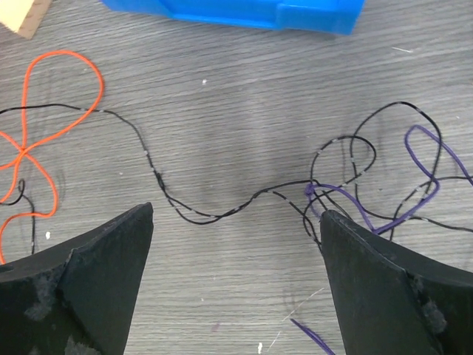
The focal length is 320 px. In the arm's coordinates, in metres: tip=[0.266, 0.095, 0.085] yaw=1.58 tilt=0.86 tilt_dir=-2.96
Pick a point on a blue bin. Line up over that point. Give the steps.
Blue bin: pixel (329, 16)
Going straight down, the gripper lands at: (257, 198)
Error right in the image ~ 0.044 m
Error up in the image ~ 0.100 m
Image right, in the arm's axes = (cos(yaw), sin(yaw)) = (cos(1.58), sin(1.58)) = (-0.009, 1.000)
Image up, in the arm's axes = (-sin(yaw), cos(yaw)) = (-1.000, -0.009)
Move = error right * image right + error up * image up = 0.044 * (-0.009, 1.000) + 0.100 * (-1.000, -0.009) = (-0.100, 0.043) m
Target = tip + move = (0.266, 0.095) + (-0.100, 0.043) = (0.166, 0.138) m
Distance to move = sqrt((-0.100)**2 + 0.043**2) = 0.109 m
Lined up before moving (within 0.02 m)? 0.109 >= 0.02, so no
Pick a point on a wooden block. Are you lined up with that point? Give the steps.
Wooden block: pixel (21, 14)
Going straight down, the gripper lands at: (257, 198)
Error right in the image ~ -0.169 m
Error up in the image ~ 0.132 m
Image right, in the arm's axes = (cos(yaw), sin(yaw)) = (cos(1.58), sin(1.58)) = (-0.009, 1.000)
Image up, in the arm's axes = (-sin(yaw), cos(yaw)) = (-1.000, -0.009)
Move = error right * image right + error up * image up = -0.169 * (-0.009, 1.000) + 0.132 * (-1.000, -0.009) = (-0.130, -0.170) m
Target = tip + move = (0.266, 0.095) + (-0.130, -0.170) = (0.136, -0.075) m
Distance to move = sqrt((-0.130)**2 + (-0.170)**2) = 0.214 m
Lined up (within 0.02 m)? 0.214 >= 0.02, so no
